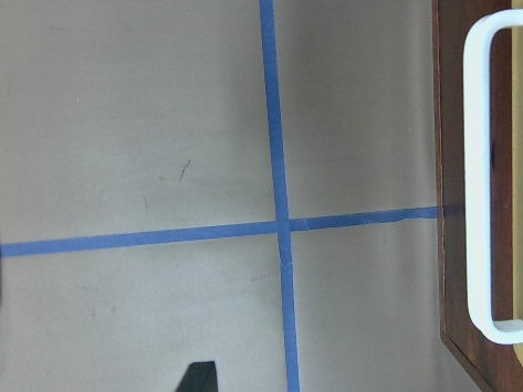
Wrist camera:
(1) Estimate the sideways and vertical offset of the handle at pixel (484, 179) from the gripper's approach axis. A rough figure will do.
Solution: 6 cm to the right, 5 cm up.
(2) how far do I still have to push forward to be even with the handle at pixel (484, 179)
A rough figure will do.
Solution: 11 cm.
